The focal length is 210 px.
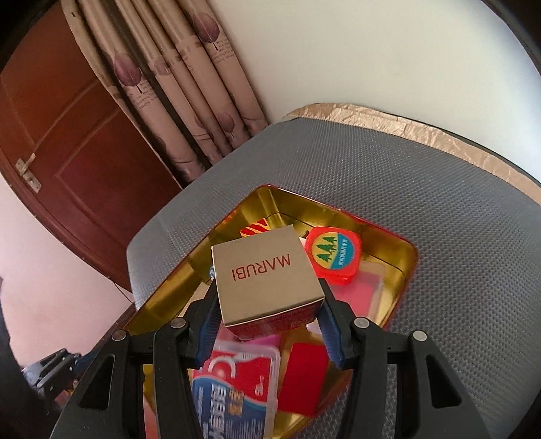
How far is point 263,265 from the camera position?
0.255ft

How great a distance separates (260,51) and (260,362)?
722mm

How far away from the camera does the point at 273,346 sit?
12.3cm

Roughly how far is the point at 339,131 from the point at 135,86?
59.1 centimetres

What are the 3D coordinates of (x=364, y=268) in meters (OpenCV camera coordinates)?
(0.076, 0.032, 0.154)

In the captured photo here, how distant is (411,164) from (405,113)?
20.9cm

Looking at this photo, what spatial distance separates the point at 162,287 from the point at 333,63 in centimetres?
54.8

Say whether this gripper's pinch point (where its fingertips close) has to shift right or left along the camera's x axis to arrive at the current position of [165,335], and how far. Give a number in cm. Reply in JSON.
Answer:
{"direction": "left", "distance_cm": 3.6}

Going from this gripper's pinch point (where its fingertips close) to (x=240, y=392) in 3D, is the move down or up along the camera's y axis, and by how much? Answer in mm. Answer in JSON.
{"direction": "down", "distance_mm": 70}

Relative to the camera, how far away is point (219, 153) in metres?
0.708

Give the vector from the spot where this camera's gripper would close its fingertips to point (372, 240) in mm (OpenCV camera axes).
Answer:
(82, -27, 25)

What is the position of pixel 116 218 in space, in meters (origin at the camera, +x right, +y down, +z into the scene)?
(-0.649, -0.044, 0.702)

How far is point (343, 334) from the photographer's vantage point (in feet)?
0.218

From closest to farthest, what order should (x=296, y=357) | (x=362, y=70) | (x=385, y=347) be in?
(x=385, y=347) → (x=296, y=357) → (x=362, y=70)

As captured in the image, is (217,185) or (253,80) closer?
(217,185)

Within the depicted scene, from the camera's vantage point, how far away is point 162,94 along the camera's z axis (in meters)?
0.493

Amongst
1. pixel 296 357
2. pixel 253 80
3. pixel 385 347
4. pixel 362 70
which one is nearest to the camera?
pixel 385 347

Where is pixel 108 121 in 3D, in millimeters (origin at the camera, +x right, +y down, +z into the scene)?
(-600, -399, 515)

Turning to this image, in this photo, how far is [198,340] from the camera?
0.063m

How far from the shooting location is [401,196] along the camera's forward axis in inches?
8.28

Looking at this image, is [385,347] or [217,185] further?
[217,185]

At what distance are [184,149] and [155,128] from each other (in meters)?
0.129

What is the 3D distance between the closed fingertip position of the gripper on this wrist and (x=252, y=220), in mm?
107

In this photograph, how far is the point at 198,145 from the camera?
25.66 inches

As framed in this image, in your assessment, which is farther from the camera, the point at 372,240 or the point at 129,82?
the point at 129,82

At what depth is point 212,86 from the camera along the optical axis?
557 millimetres

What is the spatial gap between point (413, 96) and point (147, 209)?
959 millimetres
